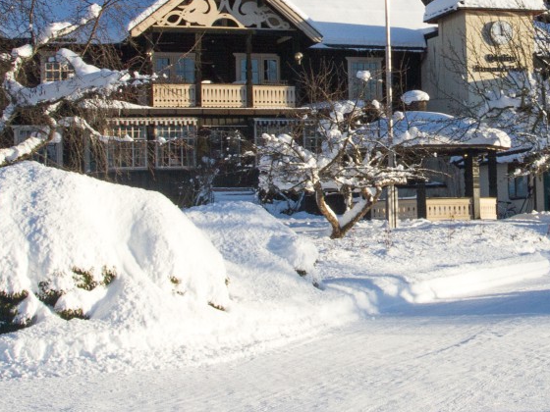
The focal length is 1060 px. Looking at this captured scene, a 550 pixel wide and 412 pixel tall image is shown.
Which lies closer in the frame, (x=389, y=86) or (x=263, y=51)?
(x=389, y=86)

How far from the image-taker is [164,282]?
13377 millimetres

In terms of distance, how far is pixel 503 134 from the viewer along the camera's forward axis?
108 ft

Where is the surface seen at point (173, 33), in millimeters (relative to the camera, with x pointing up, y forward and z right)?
(6151, 38363, -3591)

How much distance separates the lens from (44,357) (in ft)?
39.2

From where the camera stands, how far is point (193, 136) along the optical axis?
38209mm

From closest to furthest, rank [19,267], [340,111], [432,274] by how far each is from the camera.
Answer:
[19,267]
[432,274]
[340,111]

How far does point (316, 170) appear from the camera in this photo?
24.5 metres

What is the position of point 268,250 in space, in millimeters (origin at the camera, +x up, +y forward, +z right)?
(-723, 17679, -88)

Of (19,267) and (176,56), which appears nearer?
(19,267)

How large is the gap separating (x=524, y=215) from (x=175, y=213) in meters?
20.0

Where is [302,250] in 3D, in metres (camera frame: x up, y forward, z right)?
(-0.73, 17.73, 0.46)

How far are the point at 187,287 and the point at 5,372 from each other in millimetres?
2648

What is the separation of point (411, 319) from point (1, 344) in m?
5.78

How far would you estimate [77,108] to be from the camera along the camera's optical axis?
64.7 ft

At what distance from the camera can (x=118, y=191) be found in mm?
14104

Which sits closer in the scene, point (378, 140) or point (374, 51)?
point (378, 140)

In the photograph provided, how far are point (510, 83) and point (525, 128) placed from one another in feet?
6.69

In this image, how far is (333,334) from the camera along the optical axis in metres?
14.0

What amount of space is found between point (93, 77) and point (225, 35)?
895 inches

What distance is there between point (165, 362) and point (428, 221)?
19.1 metres

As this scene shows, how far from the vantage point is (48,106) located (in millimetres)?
17546

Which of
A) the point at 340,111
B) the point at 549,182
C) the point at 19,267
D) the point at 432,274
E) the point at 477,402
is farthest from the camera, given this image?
the point at 549,182
